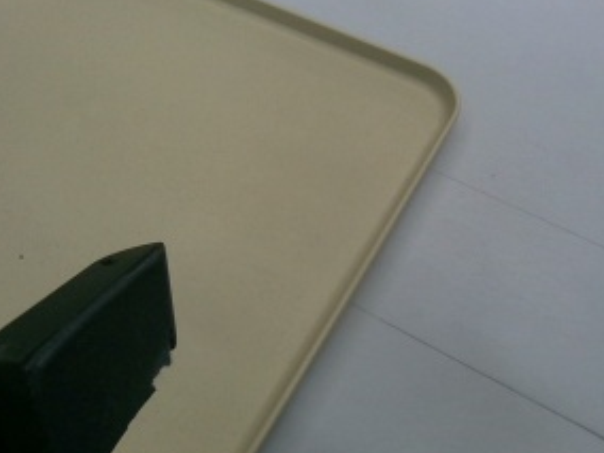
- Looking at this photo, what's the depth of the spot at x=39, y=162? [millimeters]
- Looks like 272 millimetres.
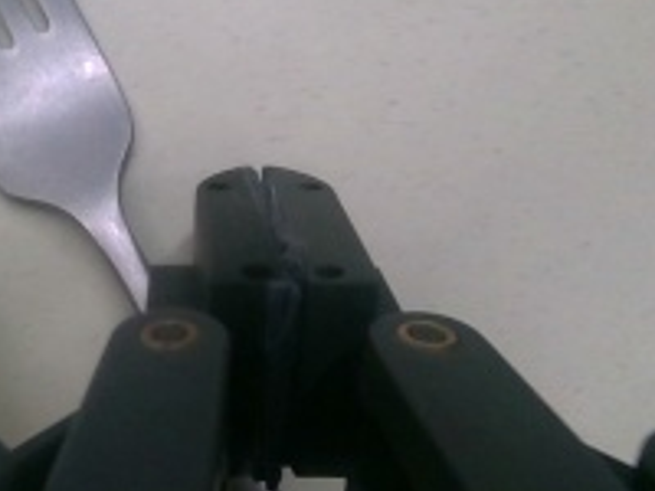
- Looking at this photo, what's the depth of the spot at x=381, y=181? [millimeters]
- Looks like 115 millimetres.
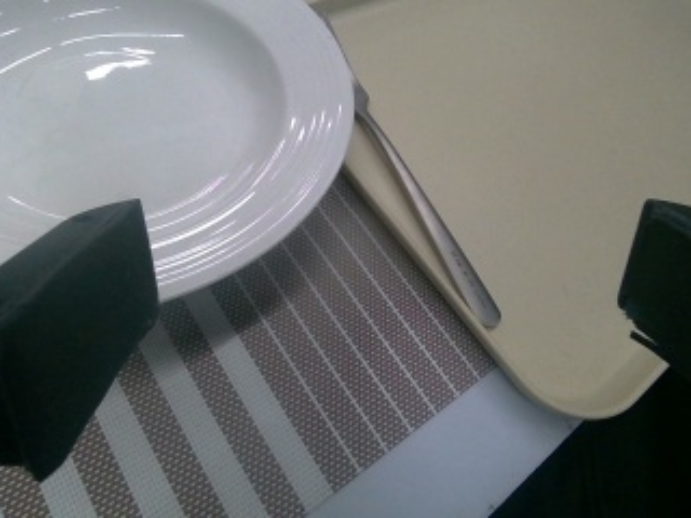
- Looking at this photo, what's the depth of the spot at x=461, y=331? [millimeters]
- Looks like 205 millimetres.
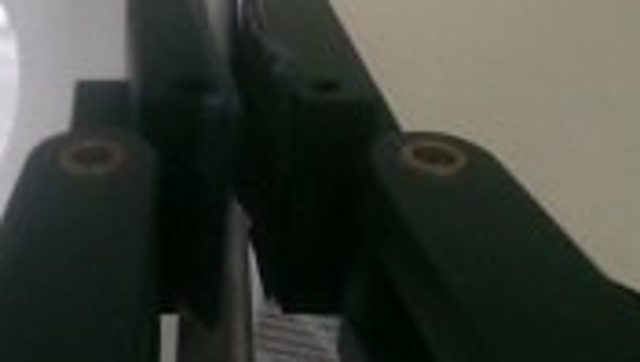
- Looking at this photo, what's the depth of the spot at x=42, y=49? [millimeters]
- Looks like 156 millimetres.
